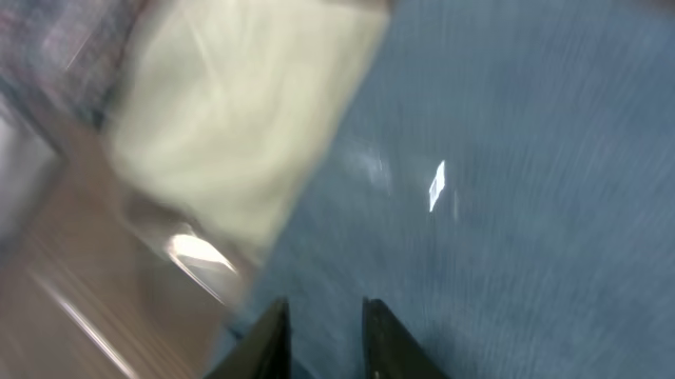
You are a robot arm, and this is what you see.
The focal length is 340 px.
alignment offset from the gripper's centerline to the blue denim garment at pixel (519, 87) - 7 centimetres to the right / 5 centimetres up
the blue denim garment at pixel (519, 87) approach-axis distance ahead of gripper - 6 centimetres
